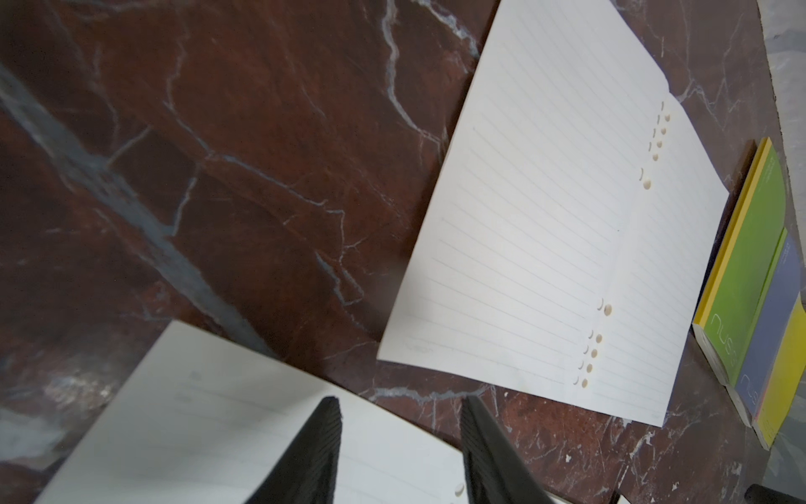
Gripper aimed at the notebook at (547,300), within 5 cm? No.
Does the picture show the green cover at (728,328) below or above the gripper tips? The green cover at (728,328) appears above the gripper tips in the picture.
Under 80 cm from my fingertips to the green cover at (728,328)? Yes.
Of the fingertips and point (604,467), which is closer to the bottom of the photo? Point (604,467) is nearer the bottom of the photo than the fingertips.
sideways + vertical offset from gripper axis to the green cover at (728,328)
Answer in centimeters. It's 33.0 cm to the right and 10.5 cm down.
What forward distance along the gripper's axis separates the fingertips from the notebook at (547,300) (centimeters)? Estimated 6.9 cm.
